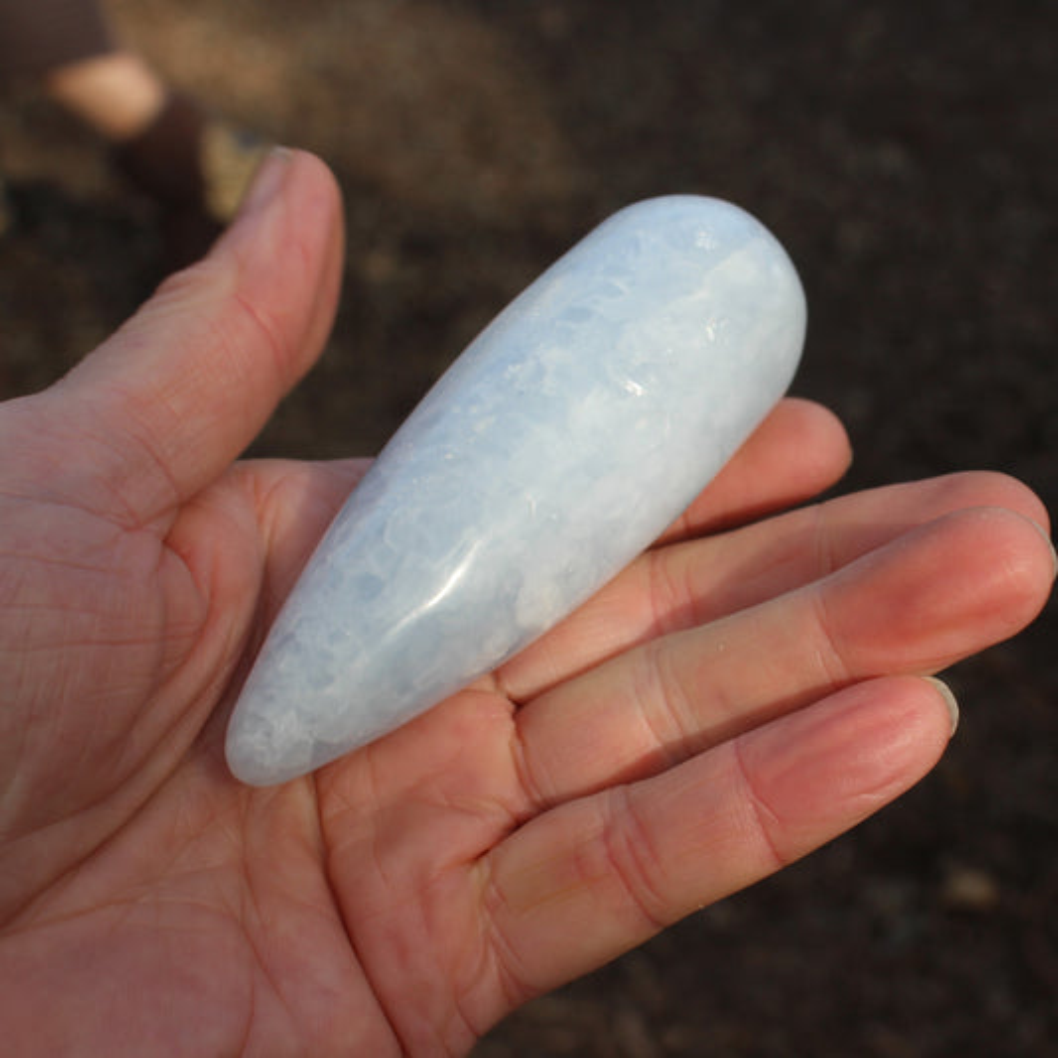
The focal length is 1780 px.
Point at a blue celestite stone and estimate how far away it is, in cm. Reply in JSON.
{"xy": [529, 477], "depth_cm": 25.5}
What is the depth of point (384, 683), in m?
0.252
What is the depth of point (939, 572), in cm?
23.8
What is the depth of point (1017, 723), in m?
0.342
